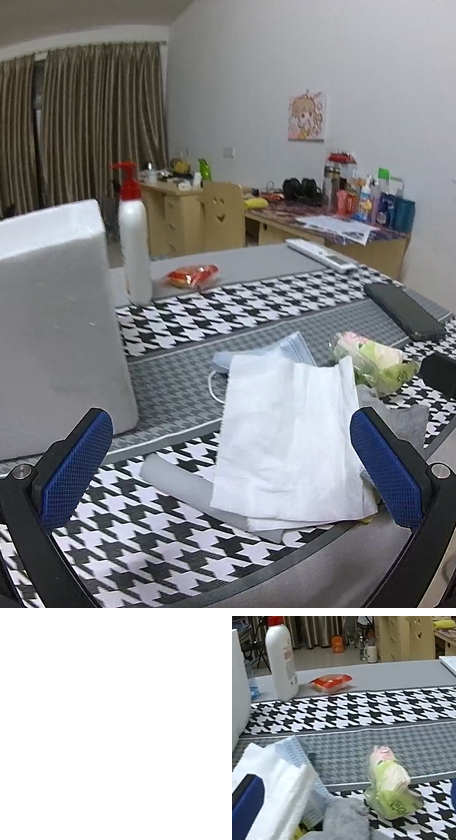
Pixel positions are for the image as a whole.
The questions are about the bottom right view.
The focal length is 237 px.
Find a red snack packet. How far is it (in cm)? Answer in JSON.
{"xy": [331, 682], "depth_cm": 45.1}
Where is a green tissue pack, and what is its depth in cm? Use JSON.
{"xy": [390, 780], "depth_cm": 19.3}
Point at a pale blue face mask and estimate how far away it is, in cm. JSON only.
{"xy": [291, 750], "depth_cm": 21.7}
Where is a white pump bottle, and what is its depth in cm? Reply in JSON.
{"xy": [279, 655], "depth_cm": 40.7}
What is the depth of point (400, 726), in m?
0.346
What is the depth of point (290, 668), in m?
0.437
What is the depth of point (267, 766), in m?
0.204
